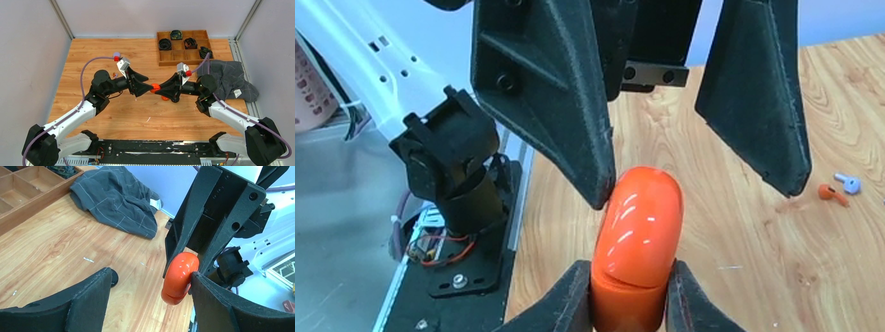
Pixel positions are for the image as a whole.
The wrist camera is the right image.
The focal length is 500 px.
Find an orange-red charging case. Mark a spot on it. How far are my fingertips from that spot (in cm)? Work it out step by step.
Where the fingertips would meet: pixel (630, 273), depth ≈ 14.9 cm
Orange-red charging case: pixel (632, 246), depth ≈ 12.0 cm
Ahead = object depth - fingertip depth = 12.0 - 14.9 = -2.9 cm
Right of the fingertips ≈ 0.2 cm
Down from the fingertips ≈ -1.0 cm
Total distance = √(ahead² + right² + down²) = √((-2.9)² + 0.2² + (-1.0)²) = 3.1 cm
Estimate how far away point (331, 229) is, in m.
0.593
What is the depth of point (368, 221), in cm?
59.3
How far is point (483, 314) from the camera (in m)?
0.461
